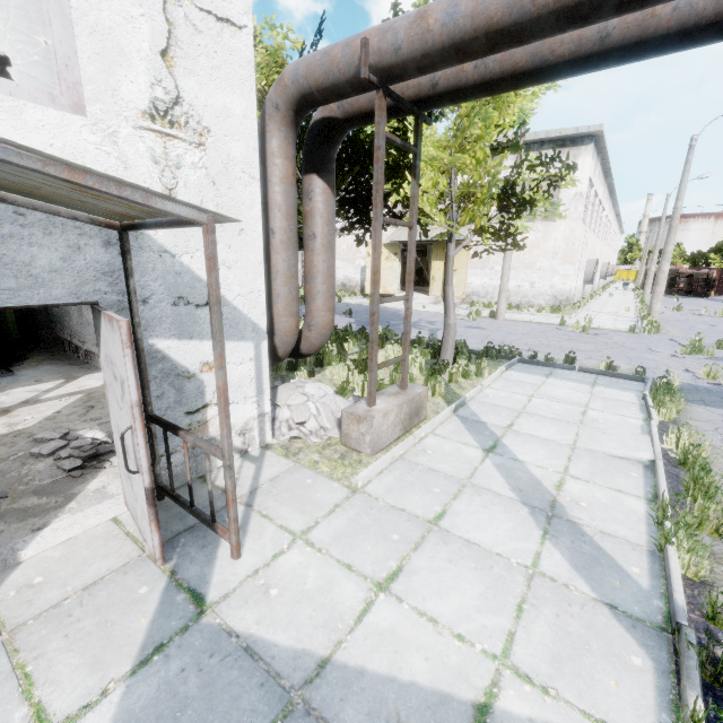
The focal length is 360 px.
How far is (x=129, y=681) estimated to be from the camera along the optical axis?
239 cm

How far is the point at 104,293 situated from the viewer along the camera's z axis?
348 cm

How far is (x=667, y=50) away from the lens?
360cm

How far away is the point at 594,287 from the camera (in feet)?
131

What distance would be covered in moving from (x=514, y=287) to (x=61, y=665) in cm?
2581

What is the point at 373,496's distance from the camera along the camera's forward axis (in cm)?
435

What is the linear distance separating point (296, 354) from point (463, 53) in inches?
208

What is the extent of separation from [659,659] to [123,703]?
3657 millimetres

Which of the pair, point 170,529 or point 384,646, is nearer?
point 384,646

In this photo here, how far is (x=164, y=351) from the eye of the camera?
13.3 ft

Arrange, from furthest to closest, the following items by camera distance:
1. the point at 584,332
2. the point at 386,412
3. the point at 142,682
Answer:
the point at 584,332
the point at 386,412
the point at 142,682

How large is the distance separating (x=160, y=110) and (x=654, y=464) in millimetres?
7441

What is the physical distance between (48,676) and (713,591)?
5.23m

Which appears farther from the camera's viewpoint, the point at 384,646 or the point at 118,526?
the point at 118,526

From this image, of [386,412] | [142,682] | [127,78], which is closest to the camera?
[142,682]

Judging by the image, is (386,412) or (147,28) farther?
(386,412)

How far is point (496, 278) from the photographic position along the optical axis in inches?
969

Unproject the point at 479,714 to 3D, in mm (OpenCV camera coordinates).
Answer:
(738, 2207, 2260)

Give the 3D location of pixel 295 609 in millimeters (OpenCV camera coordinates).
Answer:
(-533, 2000, 2916)

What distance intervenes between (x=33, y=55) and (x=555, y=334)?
17.5m

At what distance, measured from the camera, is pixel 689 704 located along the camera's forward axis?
2.21 m

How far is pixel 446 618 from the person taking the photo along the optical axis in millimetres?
2869

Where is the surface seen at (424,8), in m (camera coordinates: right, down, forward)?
(0.65, -3.66, 3.75)
